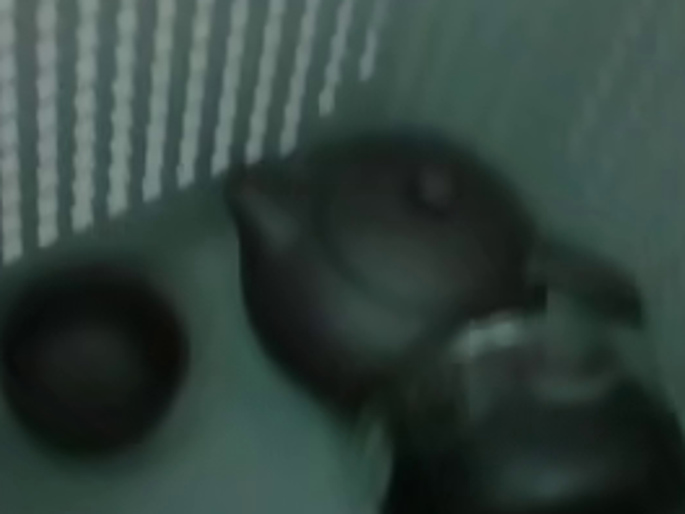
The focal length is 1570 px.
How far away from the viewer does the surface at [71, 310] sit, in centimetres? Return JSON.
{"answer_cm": 40.2}
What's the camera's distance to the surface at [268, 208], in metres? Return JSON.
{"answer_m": 0.398}
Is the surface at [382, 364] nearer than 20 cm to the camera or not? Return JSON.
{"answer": false}
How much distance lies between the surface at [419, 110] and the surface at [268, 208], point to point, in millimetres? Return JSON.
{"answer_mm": 62}
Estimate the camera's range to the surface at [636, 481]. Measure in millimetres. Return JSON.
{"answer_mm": 345}
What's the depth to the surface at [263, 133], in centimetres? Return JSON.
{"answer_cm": 41.1}
